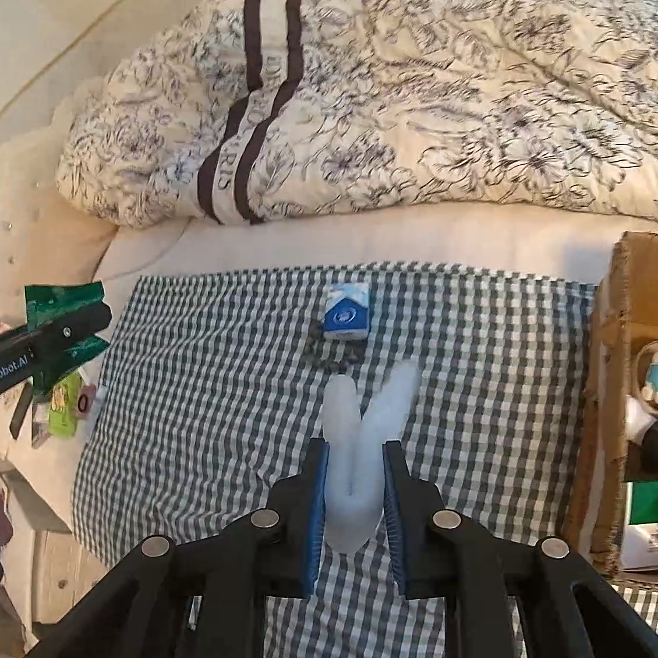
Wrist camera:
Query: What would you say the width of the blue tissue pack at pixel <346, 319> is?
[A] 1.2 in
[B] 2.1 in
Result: [B] 2.1 in
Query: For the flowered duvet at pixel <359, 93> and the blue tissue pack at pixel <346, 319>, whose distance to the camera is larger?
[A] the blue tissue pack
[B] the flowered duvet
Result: [B] the flowered duvet
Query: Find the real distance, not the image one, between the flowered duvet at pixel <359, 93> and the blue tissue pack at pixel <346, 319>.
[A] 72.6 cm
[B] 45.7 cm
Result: [B] 45.7 cm
